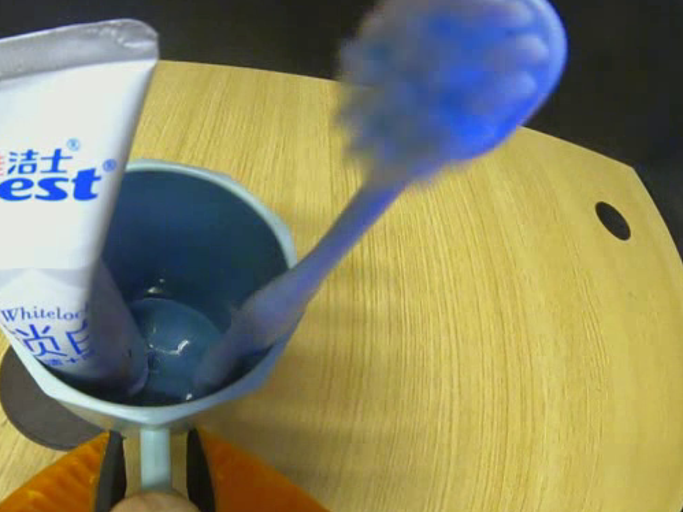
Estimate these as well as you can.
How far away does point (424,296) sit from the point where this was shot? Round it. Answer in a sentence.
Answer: From the viewpoint of this photo, point (424,296) is 0.26 m away.
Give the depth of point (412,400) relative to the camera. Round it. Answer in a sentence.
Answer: Point (412,400) has a depth from the camera of 0.22 m.
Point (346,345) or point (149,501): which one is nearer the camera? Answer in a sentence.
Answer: Checking point (346,345) against point (149,501), the one with less depth is point (149,501).
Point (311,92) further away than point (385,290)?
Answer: yes
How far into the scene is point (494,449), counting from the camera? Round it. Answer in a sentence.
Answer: The distance between the lens and point (494,449) is 0.21 m.
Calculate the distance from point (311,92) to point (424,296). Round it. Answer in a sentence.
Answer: Between point (311,92) and point (424,296), the distance is 0.26 m.
